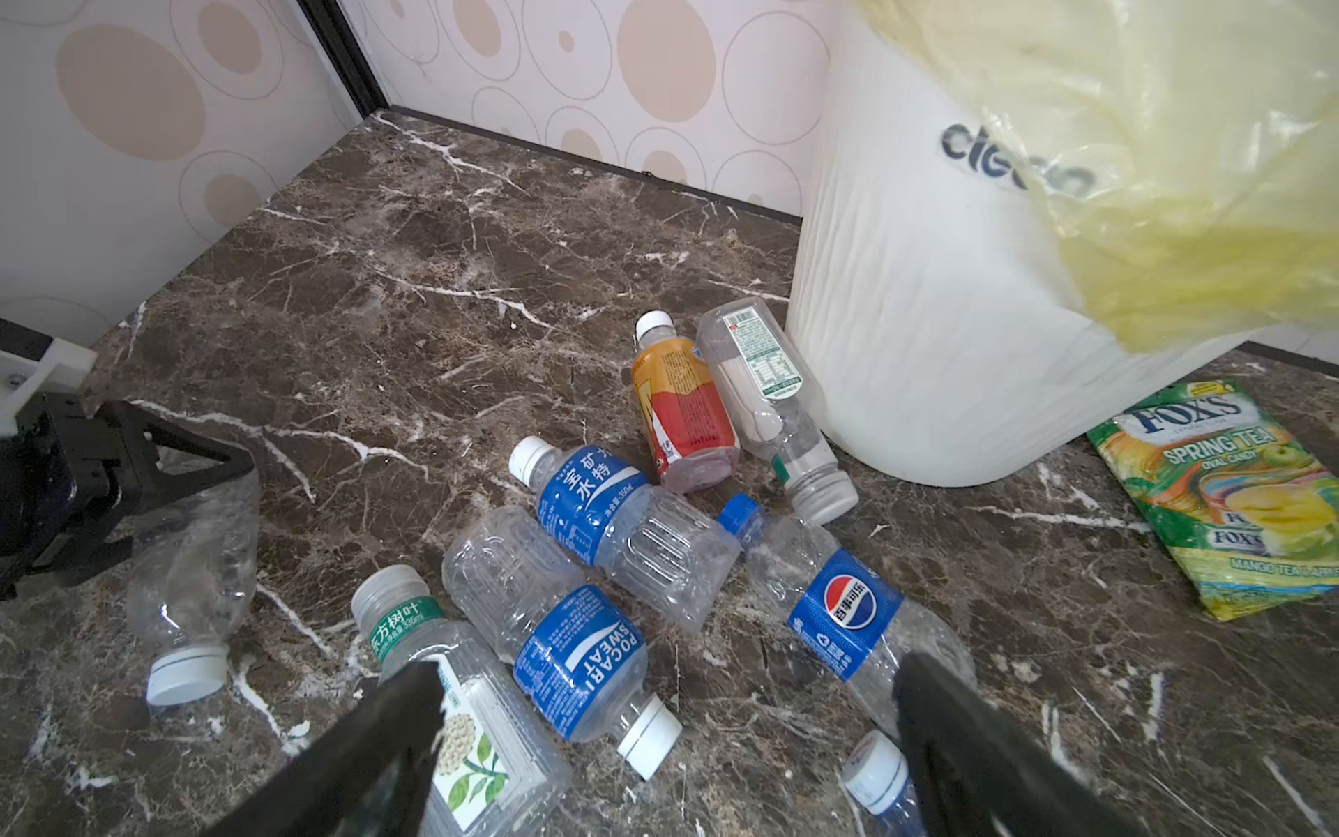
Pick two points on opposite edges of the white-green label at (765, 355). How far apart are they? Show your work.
Actual size: about 7.3 cm
Opposite edges: (741, 310), (788, 397)
Size in the image = sqrt((788 - 741)^2 + (397 - 310)^2) = 99 px
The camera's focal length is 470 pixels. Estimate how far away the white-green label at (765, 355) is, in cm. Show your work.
Depth = focal length * actual size / size in the image = 470 * 7.3 / 99 = 34.7 cm
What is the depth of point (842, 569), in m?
0.27
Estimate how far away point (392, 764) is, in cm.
8.2
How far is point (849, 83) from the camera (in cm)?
20.4
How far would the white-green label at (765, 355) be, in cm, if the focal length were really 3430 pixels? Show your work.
Depth = focal length * actual size / size in the image = 3430 * 7.3 / 99 = 252.9 cm
